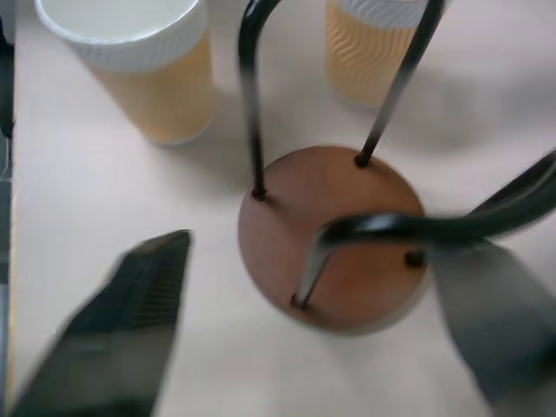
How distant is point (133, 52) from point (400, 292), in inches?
6.9 inches
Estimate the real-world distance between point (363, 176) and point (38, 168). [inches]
8.2 inches
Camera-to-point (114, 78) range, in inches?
6.4 inches
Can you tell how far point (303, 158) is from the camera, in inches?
8.6 inches
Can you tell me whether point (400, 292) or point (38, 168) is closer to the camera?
Point (400, 292)
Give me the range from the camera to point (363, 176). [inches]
8.3 inches
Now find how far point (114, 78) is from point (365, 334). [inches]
7.0 inches
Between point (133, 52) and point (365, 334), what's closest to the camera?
Point (133, 52)
